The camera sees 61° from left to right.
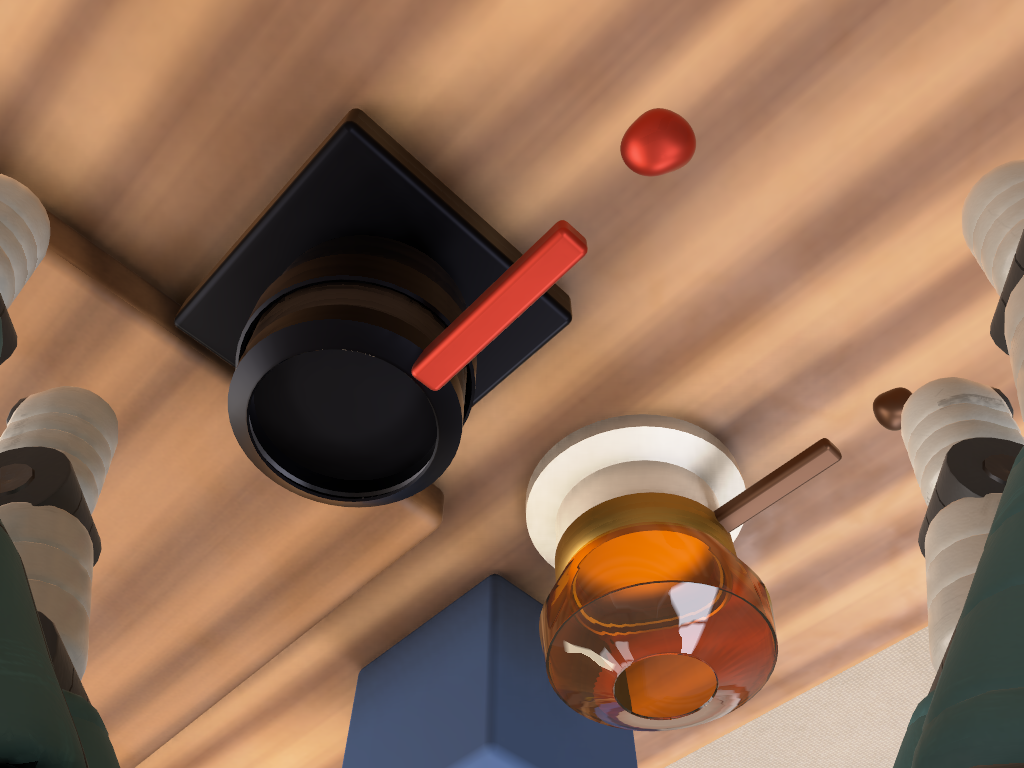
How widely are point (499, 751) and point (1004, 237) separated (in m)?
0.269

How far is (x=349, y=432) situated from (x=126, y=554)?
6.07 inches

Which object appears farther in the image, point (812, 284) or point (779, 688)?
point (779, 688)

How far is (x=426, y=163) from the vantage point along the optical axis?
0.285 meters

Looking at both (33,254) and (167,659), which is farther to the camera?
(167,659)

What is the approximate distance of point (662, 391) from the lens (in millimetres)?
336

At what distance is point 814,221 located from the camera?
0.297 metres

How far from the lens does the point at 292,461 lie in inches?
10.56

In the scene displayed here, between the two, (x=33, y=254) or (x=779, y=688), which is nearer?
(x=33, y=254)

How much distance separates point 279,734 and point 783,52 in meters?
0.406

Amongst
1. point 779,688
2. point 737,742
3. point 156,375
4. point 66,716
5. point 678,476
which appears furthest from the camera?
point 737,742

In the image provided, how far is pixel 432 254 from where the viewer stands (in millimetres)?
284

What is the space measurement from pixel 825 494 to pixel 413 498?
17.3cm

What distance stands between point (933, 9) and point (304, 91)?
19.3 cm

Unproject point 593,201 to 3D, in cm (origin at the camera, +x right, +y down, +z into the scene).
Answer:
(2.8, -6.2, 29.3)

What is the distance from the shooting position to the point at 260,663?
395 millimetres

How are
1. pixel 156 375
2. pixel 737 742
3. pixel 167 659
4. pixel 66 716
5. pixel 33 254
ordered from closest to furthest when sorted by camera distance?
pixel 66 716, pixel 33 254, pixel 156 375, pixel 167 659, pixel 737 742

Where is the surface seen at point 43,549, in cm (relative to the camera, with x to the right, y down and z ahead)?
(-6.1, 2.1, 11.2)

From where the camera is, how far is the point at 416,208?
275mm

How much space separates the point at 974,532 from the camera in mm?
113

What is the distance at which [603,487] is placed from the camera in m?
0.331

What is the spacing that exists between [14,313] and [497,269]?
0.164 metres

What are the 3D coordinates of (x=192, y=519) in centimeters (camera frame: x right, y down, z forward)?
(-12.7, 5.4, 34.5)
